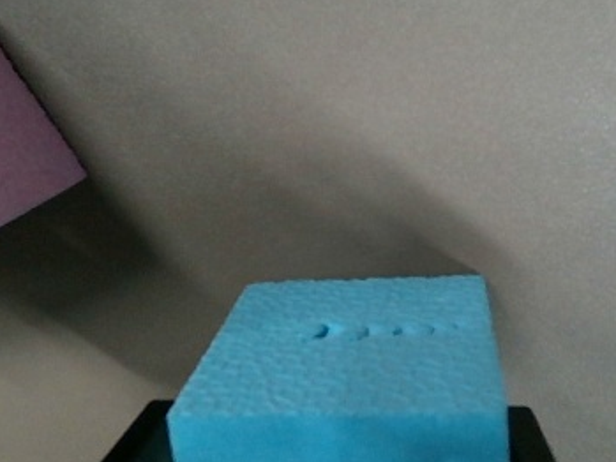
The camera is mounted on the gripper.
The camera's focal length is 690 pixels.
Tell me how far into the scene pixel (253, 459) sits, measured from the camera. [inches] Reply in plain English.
4.7 in or so.

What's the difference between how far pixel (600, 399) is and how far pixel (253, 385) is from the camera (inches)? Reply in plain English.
Pixel (600, 399) sits 1.8 in further back.

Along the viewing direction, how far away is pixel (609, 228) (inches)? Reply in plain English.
About 6.2 in from the camera.

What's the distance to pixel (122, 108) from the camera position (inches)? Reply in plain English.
Maybe 6.6 in.

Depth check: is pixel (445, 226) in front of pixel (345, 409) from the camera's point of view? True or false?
False.

